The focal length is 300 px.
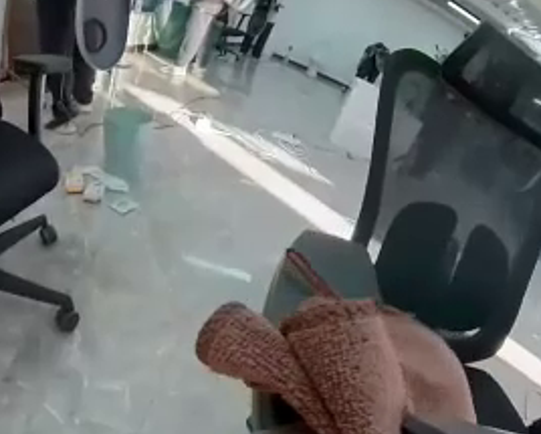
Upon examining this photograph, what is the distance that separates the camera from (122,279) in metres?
1.069

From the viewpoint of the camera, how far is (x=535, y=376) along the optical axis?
1.088 meters

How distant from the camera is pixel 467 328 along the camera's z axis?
55.1 centimetres

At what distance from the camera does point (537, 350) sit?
128.2 centimetres

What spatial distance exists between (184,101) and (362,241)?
8.289ft

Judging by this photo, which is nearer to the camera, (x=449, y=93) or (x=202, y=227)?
(x=449, y=93)

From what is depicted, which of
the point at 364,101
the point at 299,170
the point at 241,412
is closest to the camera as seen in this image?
the point at 241,412

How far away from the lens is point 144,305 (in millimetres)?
1005

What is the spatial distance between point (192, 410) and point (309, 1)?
6.208 meters

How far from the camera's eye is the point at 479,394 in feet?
1.565

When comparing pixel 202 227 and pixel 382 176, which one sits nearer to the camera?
pixel 382 176

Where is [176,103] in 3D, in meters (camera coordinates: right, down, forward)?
(-0.781, -0.912, 2.570)

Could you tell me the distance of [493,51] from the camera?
1.561ft

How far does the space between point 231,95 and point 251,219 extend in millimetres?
2097

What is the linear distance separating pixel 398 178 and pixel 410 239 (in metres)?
0.120

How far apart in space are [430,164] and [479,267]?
0.250 meters

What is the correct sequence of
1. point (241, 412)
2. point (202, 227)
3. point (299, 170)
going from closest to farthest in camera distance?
point (241, 412) → point (202, 227) → point (299, 170)

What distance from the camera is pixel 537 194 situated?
0.527 metres

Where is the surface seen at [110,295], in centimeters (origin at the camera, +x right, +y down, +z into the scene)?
(-53.9, 23.9, 100.4)

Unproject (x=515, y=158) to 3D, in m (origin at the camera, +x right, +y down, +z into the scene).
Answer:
(0.514, -0.151, 0.524)

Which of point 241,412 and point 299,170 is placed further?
point 299,170

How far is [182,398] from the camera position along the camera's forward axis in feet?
2.557

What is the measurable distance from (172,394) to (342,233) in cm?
122.5
